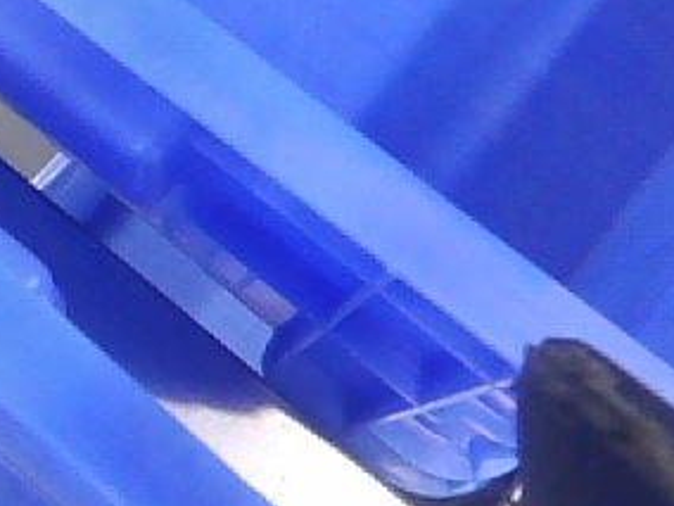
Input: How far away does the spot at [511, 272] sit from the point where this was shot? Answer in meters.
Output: 0.184
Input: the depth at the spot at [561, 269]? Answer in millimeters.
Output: 361
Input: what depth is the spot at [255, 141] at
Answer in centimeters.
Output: 18.2
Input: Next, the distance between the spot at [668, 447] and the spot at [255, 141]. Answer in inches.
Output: 3.9
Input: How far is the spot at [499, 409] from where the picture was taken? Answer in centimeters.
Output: 22.3
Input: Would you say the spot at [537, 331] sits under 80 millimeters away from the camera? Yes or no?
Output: no
